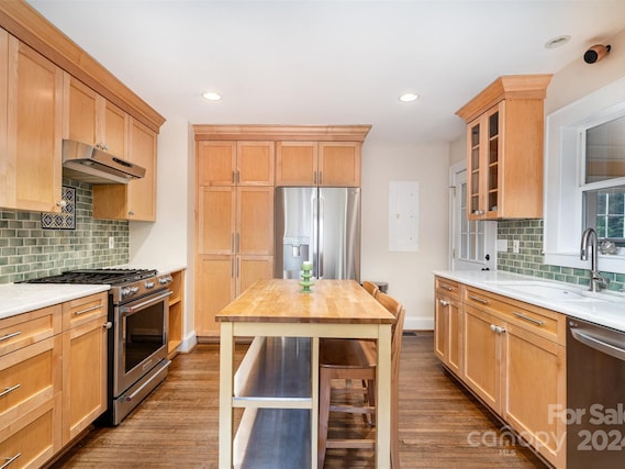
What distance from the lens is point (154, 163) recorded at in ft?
10.7

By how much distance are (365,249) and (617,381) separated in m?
3.08

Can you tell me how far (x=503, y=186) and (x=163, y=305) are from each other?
2.93 meters

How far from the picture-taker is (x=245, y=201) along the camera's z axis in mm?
3649

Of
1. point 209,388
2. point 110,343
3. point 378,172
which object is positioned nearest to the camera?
point 110,343

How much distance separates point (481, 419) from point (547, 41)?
2498 millimetres

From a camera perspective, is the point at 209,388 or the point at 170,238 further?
the point at 170,238

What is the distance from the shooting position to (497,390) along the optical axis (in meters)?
2.05

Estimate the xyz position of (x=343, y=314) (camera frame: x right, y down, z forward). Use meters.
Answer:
(0.15, 0.39, 1.55)

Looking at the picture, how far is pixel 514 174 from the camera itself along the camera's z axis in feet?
8.20

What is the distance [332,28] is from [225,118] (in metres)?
1.81

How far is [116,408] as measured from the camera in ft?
6.83

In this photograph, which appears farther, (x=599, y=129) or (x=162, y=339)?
(x=162, y=339)

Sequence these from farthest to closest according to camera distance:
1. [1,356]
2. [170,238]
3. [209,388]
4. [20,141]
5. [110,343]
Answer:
1. [170,238]
2. [209,388]
3. [110,343]
4. [20,141]
5. [1,356]

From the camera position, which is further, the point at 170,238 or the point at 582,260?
the point at 170,238

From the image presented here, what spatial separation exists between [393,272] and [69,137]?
3668 millimetres

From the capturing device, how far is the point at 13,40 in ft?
5.49

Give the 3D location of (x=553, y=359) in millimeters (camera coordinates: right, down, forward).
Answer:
(1205, 627, 1612)

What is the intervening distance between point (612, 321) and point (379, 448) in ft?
3.70

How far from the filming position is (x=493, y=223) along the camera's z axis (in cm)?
316

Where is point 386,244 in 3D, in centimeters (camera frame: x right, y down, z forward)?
(99, 13, 431)

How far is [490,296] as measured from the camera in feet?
7.01

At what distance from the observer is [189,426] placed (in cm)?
210
